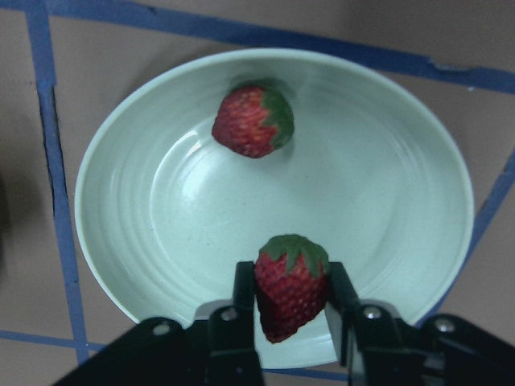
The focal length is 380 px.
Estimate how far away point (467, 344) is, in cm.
9.6
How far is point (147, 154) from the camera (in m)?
0.183
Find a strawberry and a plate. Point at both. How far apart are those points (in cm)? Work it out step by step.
Strawberry: pixel (292, 264), depth: about 12.8 cm
Plate: pixel (368, 181), depth: about 19.5 cm
Gap across the image: about 5.4 cm
Depth gap = 19.5 - 12.8 = 6.7 cm
Straight-line distance = sqrt(gap across the image^2 + depth gap^2) = sqrt(5.4^2 + 6.7^2) = 8.6 cm
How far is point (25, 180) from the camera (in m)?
0.210
